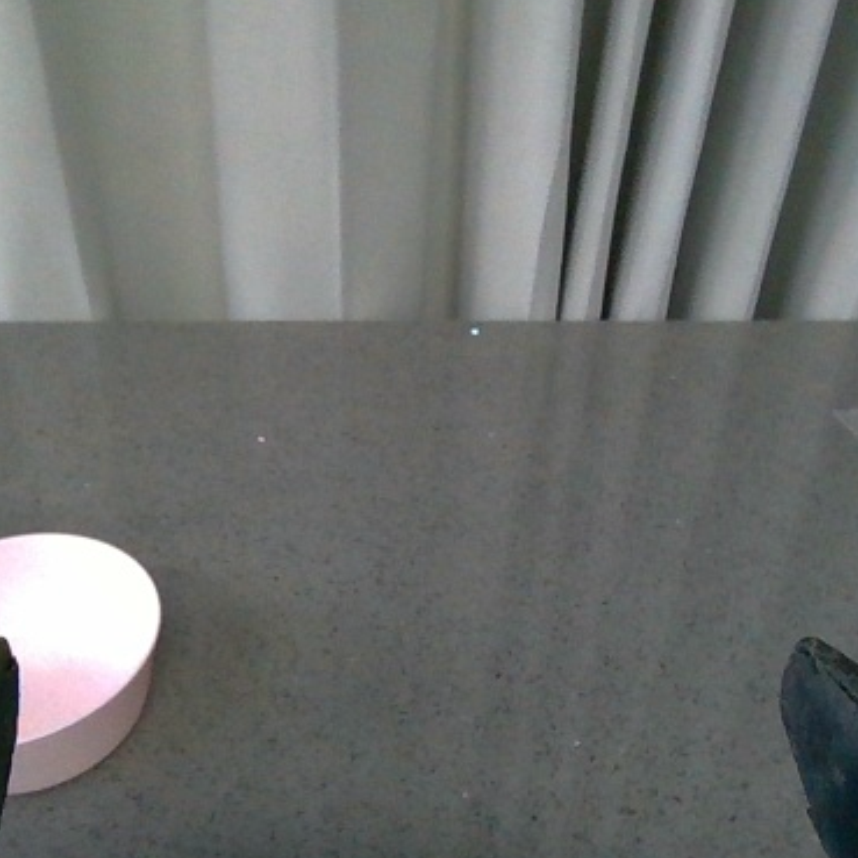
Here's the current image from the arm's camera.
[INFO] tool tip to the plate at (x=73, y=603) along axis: 262 mm.
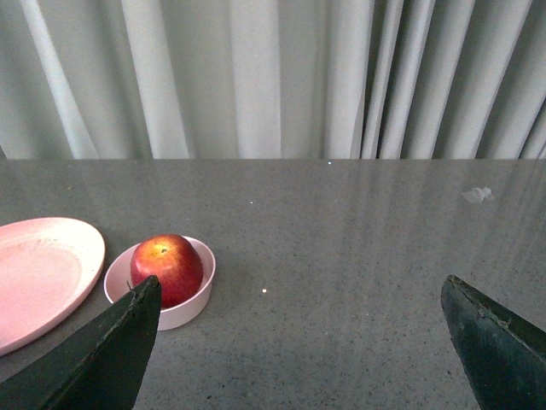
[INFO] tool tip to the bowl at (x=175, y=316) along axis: 167 mm.
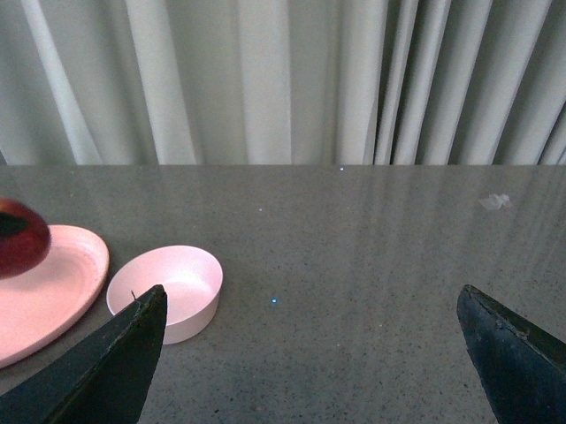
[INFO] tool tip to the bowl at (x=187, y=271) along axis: 264 mm.
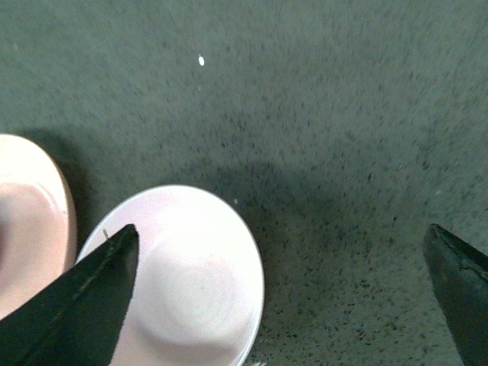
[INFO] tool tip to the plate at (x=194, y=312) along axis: 70 mm.
